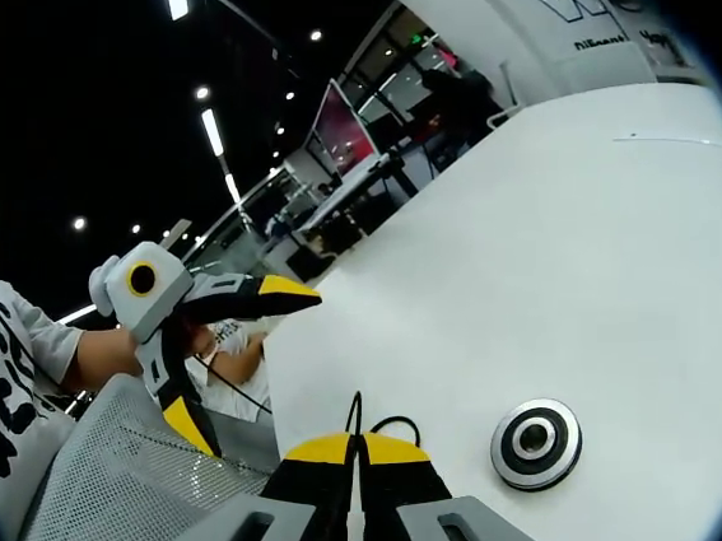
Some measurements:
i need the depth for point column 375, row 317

About 0.296 m

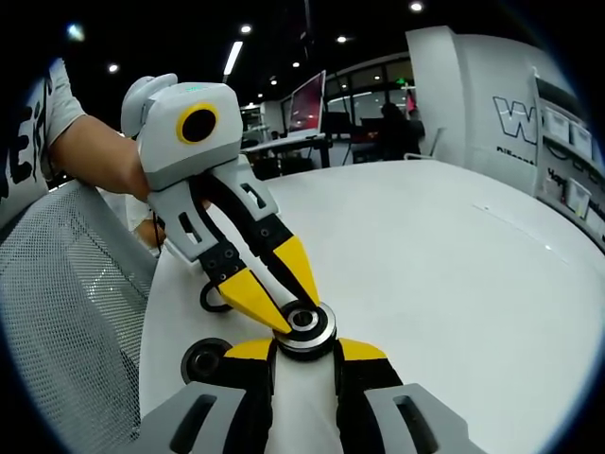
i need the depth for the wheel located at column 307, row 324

About 0.119 m

